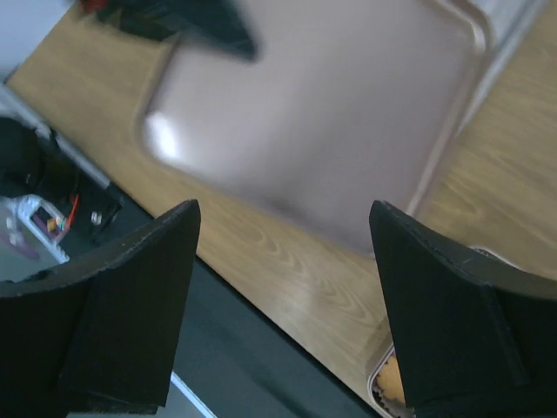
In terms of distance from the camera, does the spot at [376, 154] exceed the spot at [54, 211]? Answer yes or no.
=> No
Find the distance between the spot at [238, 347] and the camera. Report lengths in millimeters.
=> 405
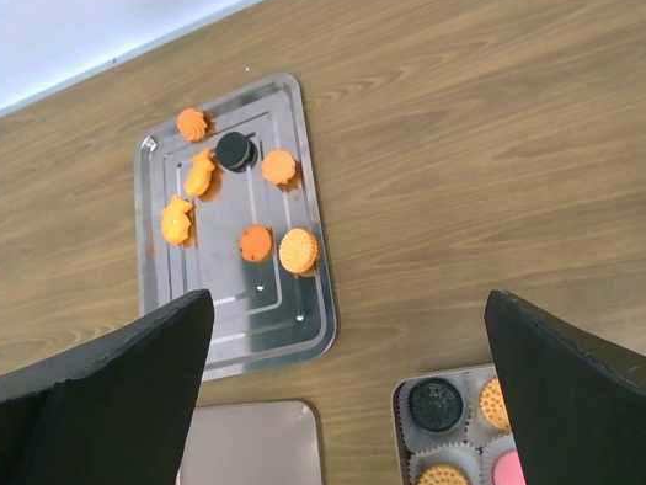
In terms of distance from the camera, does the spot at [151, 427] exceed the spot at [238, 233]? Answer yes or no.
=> No
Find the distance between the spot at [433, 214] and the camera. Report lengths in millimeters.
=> 487
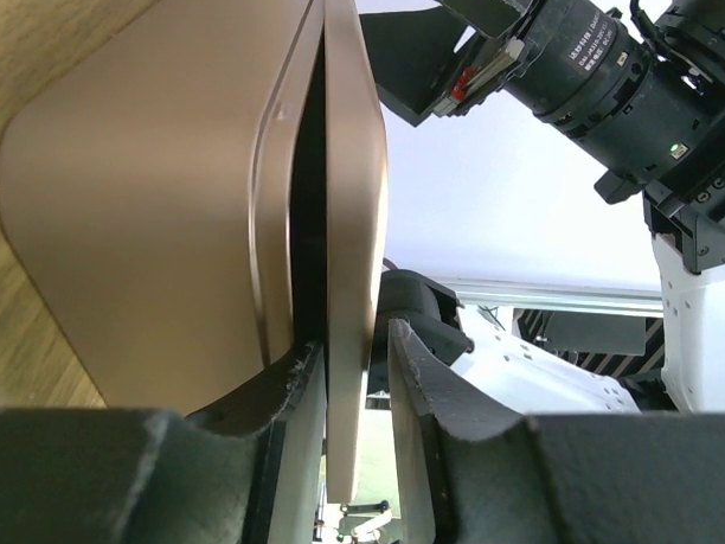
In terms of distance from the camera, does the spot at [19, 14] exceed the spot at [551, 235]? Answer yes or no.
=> No
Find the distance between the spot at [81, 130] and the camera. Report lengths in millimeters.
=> 96
